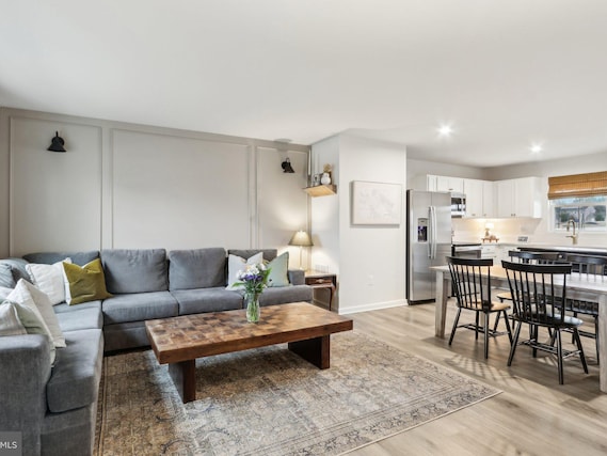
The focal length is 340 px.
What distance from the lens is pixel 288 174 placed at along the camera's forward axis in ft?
17.3

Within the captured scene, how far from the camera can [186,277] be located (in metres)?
4.09

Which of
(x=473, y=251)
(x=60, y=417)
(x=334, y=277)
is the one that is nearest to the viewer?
(x=60, y=417)

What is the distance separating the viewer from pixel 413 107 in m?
3.71

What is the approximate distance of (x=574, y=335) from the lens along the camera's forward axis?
3.07 m

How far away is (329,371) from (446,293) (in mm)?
1671

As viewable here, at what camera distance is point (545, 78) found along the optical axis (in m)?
3.03

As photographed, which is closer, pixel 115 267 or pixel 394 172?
pixel 115 267

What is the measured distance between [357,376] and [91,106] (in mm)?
3792

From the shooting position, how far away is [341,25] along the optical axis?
2.18 m

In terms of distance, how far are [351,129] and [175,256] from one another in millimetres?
2820

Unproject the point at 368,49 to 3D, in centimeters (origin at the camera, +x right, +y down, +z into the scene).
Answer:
(47, -130, 249)

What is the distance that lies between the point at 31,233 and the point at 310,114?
346cm

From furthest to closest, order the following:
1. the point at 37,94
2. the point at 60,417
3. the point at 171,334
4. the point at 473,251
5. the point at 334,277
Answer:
the point at 473,251 → the point at 334,277 → the point at 37,94 → the point at 171,334 → the point at 60,417

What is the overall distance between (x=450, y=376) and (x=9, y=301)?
307 centimetres

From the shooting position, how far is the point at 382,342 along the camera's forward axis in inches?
142

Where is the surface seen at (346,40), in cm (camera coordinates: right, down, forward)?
(29, -129, 235)

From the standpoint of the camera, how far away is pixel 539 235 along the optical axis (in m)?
6.94

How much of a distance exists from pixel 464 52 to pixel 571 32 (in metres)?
0.62

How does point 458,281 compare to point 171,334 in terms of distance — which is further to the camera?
point 458,281

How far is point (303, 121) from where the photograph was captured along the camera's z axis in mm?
4176

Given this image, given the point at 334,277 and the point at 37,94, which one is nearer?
the point at 37,94

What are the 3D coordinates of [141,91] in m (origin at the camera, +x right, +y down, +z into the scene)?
(-1.56, -1.31, 3.19)
